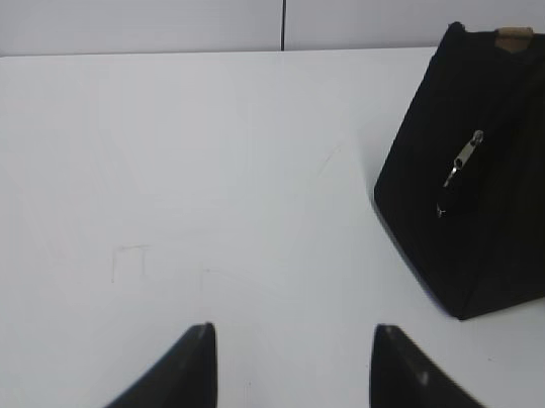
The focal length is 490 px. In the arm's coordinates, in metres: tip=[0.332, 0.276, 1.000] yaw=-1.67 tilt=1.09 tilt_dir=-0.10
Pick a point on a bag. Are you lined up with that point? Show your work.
Bag: pixel (495, 222)
Where the gripper would land if lowered vertically: below the image
Offset right in the image ~ 0.141 m
Offset up in the image ~ 0.178 m
Image right, in the arm's axes = (cos(yaw), sin(yaw)) = (cos(-1.67), sin(-1.67)) = (-0.099, -0.995)
Image up, in the arm's axes = (-sin(yaw), cos(yaw)) = (0.995, -0.099)
Move = offset right * image right + offset up * image up = 0.141 * (-0.099, -0.995) + 0.178 * (0.995, -0.099) = (0.163, -0.158) m
Target = tip + move = (0.332, 0.276) + (0.163, -0.158) = (0.495, 0.118) m
Distance to move = sqrt(0.163**2 + (-0.158)**2) = 0.227 m
Lined up (within 0.02 m)? 0.227 >= 0.02, so no
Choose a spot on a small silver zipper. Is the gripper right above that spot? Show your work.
Small silver zipper: pixel (463, 162)
Where the gripper would land if lowered vertically: below the image
Offset right in the image ~ 0.120 m
Offset up in the image ~ 0.212 m
Image right, in the arm's axes = (cos(yaw), sin(yaw)) = (cos(-1.67), sin(-1.67)) = (-0.099, -0.995)
Image up, in the arm's axes = (-sin(yaw), cos(yaw)) = (0.995, -0.099)
Move = offset right * image right + offset up * image up = 0.120 * (-0.099, -0.995) + 0.212 * (0.995, -0.099) = (0.199, -0.140) m
Target = tip + move = (0.332, 0.276) + (0.199, -0.140) = (0.531, 0.136) m
Distance to move = sqrt(0.199**2 + (-0.140)**2) = 0.243 m
Lined up (within 0.02 m)? 0.243 >= 0.02, so no
